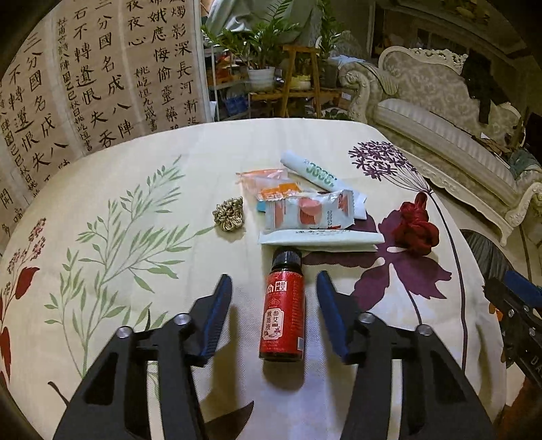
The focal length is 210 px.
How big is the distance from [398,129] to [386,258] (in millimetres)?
1414

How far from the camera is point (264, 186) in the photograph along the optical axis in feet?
0.53

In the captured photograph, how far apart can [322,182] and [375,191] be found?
0.195ft

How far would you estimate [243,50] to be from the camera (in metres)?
0.81

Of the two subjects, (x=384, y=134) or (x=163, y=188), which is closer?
(x=163, y=188)

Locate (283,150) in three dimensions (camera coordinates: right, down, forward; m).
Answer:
(0.012, -0.098, 0.251)

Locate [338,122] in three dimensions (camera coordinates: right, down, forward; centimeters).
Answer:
(11.7, -19.0, 32.6)

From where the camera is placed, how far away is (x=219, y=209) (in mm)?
165

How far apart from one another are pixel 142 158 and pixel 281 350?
0.31m

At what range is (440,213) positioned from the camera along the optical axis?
0.18 metres

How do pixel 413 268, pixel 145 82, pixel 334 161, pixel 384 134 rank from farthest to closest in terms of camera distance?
pixel 384 134 > pixel 145 82 > pixel 334 161 > pixel 413 268

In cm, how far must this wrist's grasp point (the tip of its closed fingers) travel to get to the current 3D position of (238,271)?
2.7

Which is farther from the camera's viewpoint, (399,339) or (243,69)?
(243,69)

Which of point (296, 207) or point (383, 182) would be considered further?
point (383, 182)

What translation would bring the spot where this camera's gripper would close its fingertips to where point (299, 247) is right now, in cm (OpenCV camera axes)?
(1.9, -2.1, 1.5)

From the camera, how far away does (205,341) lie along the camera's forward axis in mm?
65

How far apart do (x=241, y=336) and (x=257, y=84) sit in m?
1.15

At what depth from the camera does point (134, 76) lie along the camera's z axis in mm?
503

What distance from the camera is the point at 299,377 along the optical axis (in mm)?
96

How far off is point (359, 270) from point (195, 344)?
12.0 centimetres

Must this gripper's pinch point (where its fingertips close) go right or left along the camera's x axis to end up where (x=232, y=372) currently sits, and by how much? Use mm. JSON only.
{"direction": "left", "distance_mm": 24}

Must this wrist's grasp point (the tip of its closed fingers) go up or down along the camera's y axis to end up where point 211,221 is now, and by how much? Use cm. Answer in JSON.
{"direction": "up", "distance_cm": 4.0}

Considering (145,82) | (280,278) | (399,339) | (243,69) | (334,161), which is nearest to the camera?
(399,339)

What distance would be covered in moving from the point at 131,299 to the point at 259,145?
0.762 feet

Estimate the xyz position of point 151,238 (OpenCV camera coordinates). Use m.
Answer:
(-0.107, 0.010, 0.161)

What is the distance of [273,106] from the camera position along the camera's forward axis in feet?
3.66

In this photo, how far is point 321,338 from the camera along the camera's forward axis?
0.364 ft
